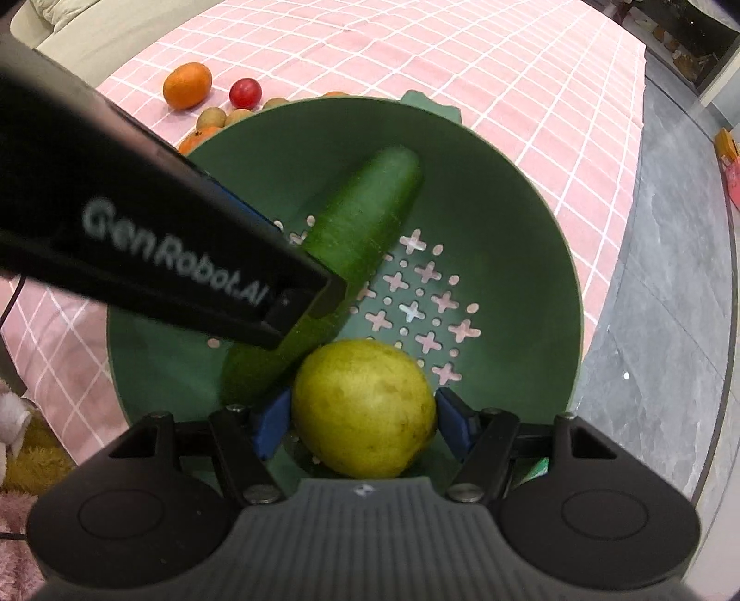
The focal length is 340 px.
### the spot at pixel (436, 53) vs the spot at pixel (540, 318), which is further away
The spot at pixel (436, 53) is the farther one.

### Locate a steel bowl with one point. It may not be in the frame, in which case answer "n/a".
n/a

### how far away is the spot at pixel (480, 200) from the camera in this shot
Approximately 0.166 m.

### Distance of the colander located at (532, 259) relative to the spot at pixel (618, 309)? It may not be in the frame, in which case answer "n/a".
0.702 m

### Tell me the distance from the viewpoint to the cucumber located at (366, 208). It may not be in the frame, in which case answer "n/a".
Maybe 0.158 m.

